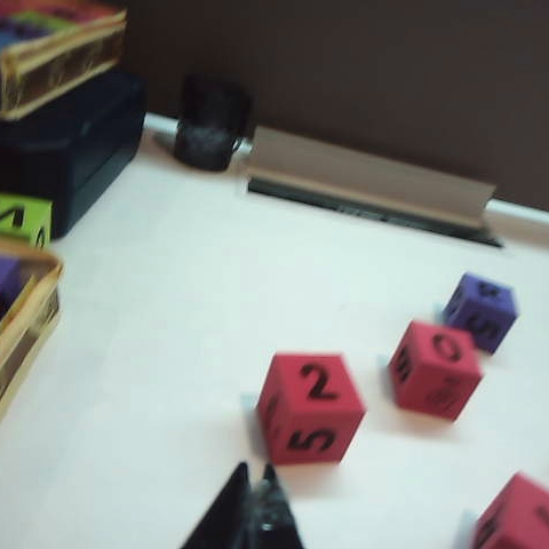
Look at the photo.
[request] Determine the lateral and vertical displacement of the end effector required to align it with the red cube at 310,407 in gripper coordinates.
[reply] right by 0.011 m; down by 0.141 m
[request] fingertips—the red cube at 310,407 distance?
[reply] 0.221 m
